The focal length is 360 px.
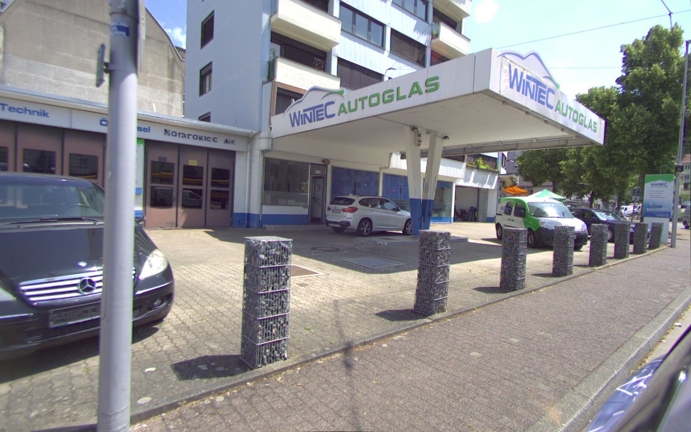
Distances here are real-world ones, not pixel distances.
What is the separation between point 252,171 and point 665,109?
84.4 ft

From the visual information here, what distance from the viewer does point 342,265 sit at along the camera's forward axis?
7.42 m

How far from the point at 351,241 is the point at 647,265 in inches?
317

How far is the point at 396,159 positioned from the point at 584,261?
37.7ft

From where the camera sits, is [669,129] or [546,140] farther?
[669,129]

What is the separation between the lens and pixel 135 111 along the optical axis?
199cm

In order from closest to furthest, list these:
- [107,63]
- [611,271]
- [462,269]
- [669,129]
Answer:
[107,63] < [462,269] < [611,271] < [669,129]

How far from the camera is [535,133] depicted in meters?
13.0

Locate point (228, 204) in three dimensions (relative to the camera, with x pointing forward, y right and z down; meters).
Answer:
(15.11, -4.74, -0.30)

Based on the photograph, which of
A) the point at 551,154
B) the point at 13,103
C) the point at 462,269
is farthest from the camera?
the point at 551,154

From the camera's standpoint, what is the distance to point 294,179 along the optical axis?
64.8ft

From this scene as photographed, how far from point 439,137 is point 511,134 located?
2.75m

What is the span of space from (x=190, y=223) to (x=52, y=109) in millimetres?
5514

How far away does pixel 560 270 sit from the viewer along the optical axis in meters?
7.57

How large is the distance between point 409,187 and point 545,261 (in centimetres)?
507

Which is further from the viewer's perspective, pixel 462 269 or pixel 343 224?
pixel 343 224

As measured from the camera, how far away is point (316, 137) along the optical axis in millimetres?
15936

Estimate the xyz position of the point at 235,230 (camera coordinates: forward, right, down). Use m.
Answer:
(14.06, -4.16, 0.73)

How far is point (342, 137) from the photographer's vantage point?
15532 mm

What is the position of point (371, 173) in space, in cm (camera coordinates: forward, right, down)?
(1951, 170, -200)

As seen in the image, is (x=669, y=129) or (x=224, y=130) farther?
(x=669, y=129)

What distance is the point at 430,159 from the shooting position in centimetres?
1346

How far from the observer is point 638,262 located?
9.45m
